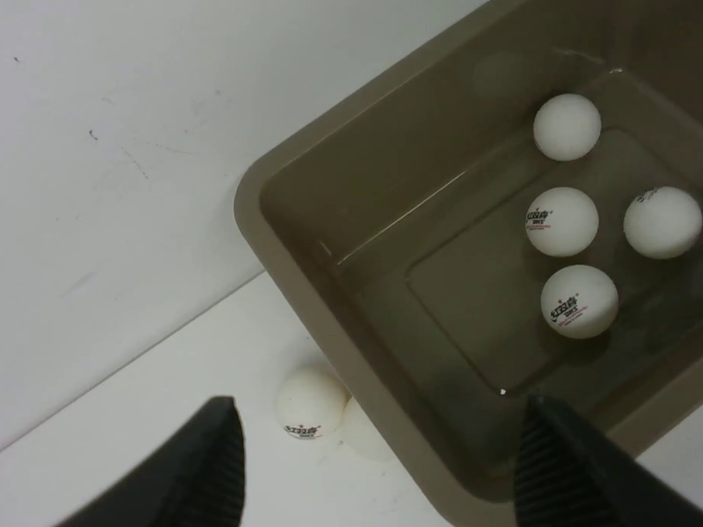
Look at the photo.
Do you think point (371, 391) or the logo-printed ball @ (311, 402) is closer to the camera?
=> point (371, 391)
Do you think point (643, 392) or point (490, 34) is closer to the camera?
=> point (643, 392)
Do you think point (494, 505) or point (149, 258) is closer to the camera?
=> point (494, 505)
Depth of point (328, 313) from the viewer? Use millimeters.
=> around 321 millimeters
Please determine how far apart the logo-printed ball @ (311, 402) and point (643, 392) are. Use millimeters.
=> around 170 millimeters
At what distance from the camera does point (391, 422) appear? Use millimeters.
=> around 293 millimeters
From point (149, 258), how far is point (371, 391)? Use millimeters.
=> around 151 millimeters
